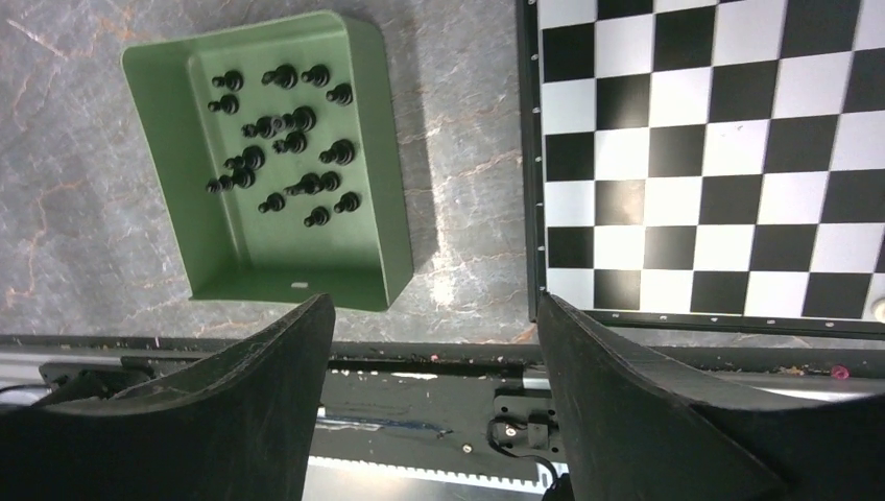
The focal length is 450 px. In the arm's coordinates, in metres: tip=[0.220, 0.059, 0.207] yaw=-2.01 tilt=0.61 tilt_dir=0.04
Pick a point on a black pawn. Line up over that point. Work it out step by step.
Black pawn: at (339, 96)
Where the gripper would land: (520, 186)
Error right in the picture ≈ -0.134 m
Error up in the picture ≈ 0.063 m
Picture right, in the arm's axes = (cos(yaw), sin(yaw)) = (cos(-2.01), sin(-2.01)) = (-0.425, -0.905)
Picture up, in the arm's axes = (-sin(yaw), cos(yaw)) = (0.905, -0.425)
Move = error right · picture right + error up · picture up = -0.134 · (-0.425, -0.905) + 0.063 · (0.905, -0.425) = (0.114, 0.094) m
Goal = tip + move = (0.220, 0.059) + (0.114, 0.094) = (0.334, 0.153) m
Distance to move = √(0.114² + 0.094²) = 0.148 m
Lined up before the move (within 0.02 m)? 0.148 ≥ 0.02, so no
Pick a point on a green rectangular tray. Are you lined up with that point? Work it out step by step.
Green rectangular tray: at (256, 258)
Where the gripper would land: (520, 186)
Error right in the picture ≈ -0.243 m
Error up in the picture ≈ -0.081 m
Picture right, in the arm's axes = (cos(yaw), sin(yaw)) = (cos(-2.01), sin(-2.01)) = (-0.425, -0.905)
Picture up, in the arm's axes = (-sin(yaw), cos(yaw)) = (0.905, -0.425)
Move = error right · picture right + error up · picture up = -0.243 · (-0.425, -0.905) + (-0.081) · (0.905, -0.425) = (0.030, 0.254) m
Goal = tip + move = (0.220, 0.059) + (0.030, 0.254) = (0.250, 0.313) m
Distance to move = √(0.030² + 0.254²) = 0.256 m
Lined up (within 0.02 m)? 0.256 ≥ 0.02, so no
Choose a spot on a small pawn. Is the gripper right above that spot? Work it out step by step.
Small pawn: at (317, 218)
Where the gripper would land: (520, 186)
Error right in the picture ≈ -0.166 m
Error up in the picture ≈ -0.035 m
Picture right, in the arm's axes = (cos(yaw), sin(yaw)) = (cos(-2.01), sin(-2.01)) = (-0.425, -0.905)
Picture up, in the arm's axes = (-sin(yaw), cos(yaw)) = (0.905, -0.425)
Move = error right · picture right + error up · picture up = -0.166 · (-0.425, -0.905) + (-0.035) · (0.905, -0.425) = (0.039, 0.165) m
Goal = tip + move = (0.220, 0.059) + (0.039, 0.165) = (0.259, 0.224) m
Distance to move = √(0.039² + 0.165²) = 0.170 m
Lined up (within 0.02 m)? 0.170 ≥ 0.02, so no
